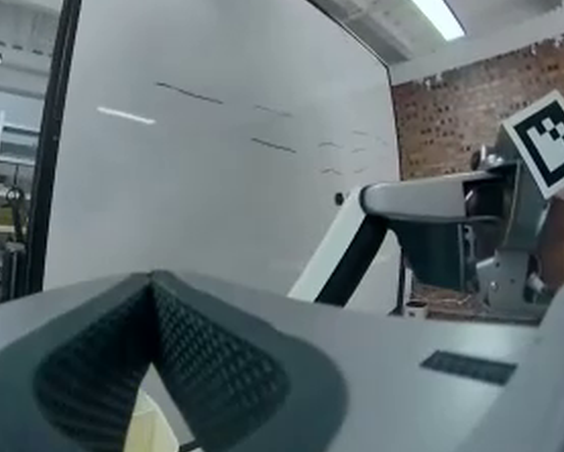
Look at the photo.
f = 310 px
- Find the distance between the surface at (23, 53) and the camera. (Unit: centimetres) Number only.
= 253.8
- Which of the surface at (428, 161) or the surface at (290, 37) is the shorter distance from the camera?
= surface at (290, 37)
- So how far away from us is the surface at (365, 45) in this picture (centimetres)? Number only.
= 104.3
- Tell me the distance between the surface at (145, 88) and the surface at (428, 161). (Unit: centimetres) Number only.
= 384.7
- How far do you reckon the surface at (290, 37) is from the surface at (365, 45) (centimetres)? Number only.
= 55.7
